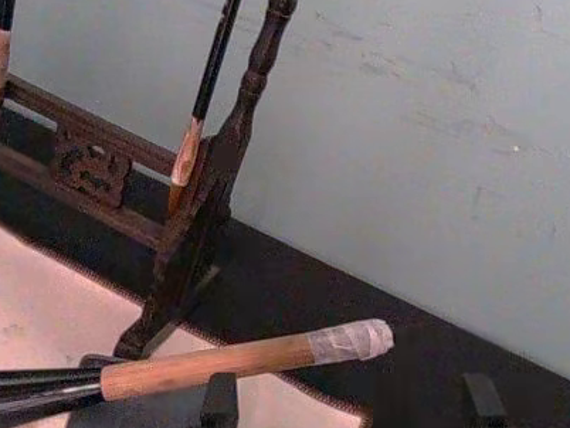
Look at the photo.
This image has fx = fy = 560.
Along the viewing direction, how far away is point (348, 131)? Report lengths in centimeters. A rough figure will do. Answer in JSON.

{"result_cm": 44}

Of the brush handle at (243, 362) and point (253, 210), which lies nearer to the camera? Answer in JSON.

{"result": "brush handle at (243, 362)"}

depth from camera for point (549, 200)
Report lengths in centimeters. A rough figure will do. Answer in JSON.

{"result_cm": 41}

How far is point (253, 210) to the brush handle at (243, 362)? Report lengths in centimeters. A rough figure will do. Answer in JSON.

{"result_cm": 28}

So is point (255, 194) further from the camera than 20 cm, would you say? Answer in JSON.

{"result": true}

